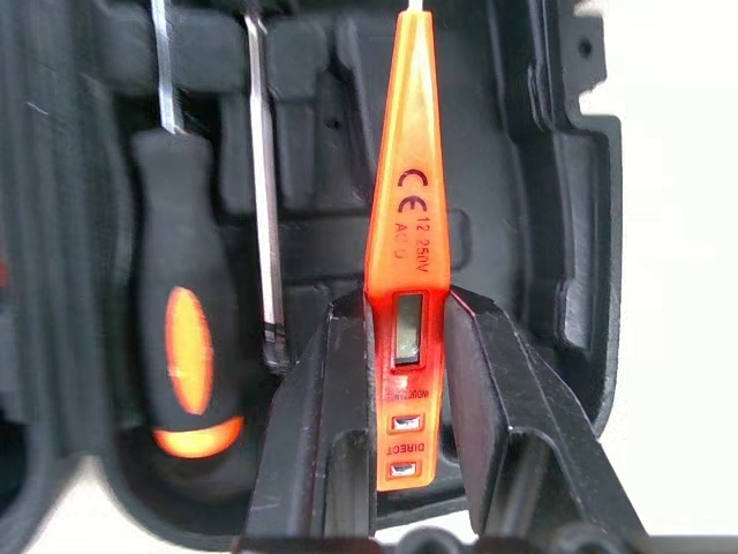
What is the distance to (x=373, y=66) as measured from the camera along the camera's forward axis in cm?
12.1

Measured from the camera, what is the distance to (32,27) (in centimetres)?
10.2

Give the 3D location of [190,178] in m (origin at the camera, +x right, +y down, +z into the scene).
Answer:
(-0.044, -0.026, 0.114)

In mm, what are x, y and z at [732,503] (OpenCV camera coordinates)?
(141, 87, 174)

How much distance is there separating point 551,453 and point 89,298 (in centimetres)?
10.3

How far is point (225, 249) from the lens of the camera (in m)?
0.118

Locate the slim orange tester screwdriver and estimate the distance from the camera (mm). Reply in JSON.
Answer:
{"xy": [403, 242], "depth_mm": 86}

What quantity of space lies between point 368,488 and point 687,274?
16.2 cm

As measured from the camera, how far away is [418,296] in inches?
3.51

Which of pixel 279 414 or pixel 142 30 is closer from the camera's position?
pixel 279 414

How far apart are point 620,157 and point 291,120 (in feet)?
0.305

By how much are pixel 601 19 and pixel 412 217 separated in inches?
3.65

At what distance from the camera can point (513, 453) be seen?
60 mm

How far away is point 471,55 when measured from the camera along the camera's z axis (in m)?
0.141

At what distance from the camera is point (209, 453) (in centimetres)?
11.8

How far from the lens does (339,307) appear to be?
88 millimetres

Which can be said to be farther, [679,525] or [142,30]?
[679,525]

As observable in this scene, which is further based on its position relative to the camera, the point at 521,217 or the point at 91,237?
the point at 521,217
